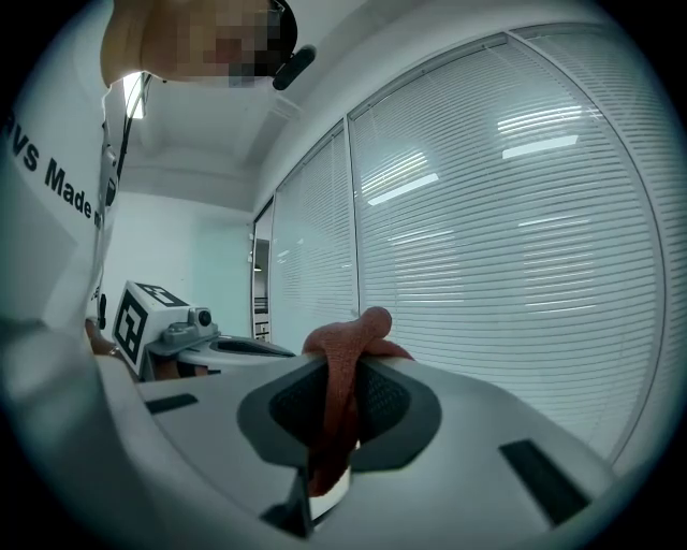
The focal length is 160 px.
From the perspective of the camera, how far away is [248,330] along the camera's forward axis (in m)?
2.049

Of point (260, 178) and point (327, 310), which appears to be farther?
point (260, 178)

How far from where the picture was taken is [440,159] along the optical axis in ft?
1.544

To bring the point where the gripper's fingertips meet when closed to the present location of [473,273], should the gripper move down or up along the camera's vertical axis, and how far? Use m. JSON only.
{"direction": "up", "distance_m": 0.053}

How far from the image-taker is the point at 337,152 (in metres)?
0.862

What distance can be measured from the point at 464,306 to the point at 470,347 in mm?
130

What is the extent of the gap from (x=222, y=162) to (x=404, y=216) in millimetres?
2790

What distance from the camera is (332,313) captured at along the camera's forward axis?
83.8 centimetres

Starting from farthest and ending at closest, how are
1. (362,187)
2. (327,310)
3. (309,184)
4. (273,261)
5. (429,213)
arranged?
(273,261) > (309,184) > (327,310) > (362,187) > (429,213)

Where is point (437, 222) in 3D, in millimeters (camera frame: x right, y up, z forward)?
(315, 171, 495)

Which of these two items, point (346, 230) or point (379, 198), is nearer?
point (379, 198)

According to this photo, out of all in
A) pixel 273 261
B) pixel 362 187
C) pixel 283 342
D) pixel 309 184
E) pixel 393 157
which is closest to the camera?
pixel 393 157

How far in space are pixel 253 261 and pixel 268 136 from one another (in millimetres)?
1763

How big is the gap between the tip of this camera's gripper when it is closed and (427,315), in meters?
0.503

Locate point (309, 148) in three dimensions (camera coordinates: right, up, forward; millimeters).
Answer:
(-261, 931, 1024)

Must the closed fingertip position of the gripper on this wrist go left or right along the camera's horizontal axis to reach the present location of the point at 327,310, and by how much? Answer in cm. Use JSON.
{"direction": "left", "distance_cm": 8.3}

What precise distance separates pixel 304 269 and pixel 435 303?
802 millimetres

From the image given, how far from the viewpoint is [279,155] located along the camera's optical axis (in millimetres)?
1526

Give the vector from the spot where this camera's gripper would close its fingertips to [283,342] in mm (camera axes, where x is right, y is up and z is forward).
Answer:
(-491, -512, 1119)

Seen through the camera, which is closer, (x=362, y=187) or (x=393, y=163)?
(x=393, y=163)

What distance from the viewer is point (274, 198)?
4.952 feet

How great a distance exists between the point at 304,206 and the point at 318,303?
26.99 inches

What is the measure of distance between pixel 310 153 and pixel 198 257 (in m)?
1.906

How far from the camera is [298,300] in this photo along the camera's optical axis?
1.081m

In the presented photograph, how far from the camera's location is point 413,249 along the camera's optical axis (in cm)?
55.4

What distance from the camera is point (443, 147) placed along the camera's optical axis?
1.499 feet

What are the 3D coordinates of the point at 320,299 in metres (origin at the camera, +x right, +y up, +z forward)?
(-0.138, -0.148, 0.912)
